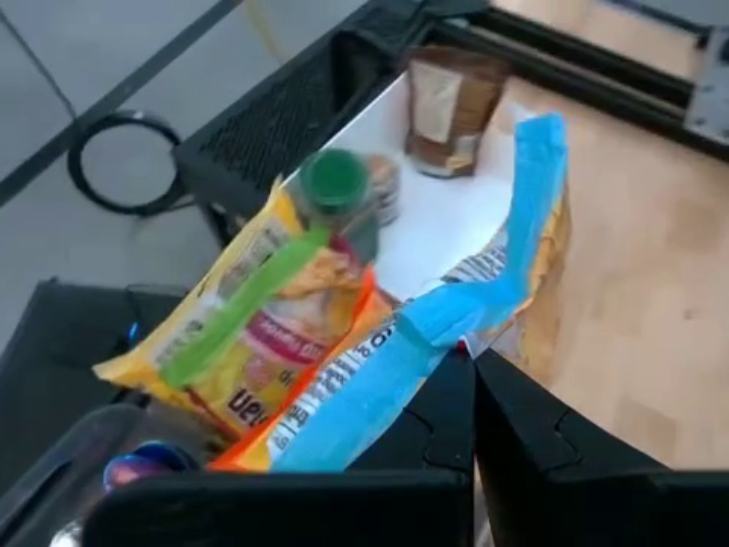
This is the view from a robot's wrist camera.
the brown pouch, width It measures about 6.6 cm.
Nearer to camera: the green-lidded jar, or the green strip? It's the green strip.
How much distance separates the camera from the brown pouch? 37.6 cm.
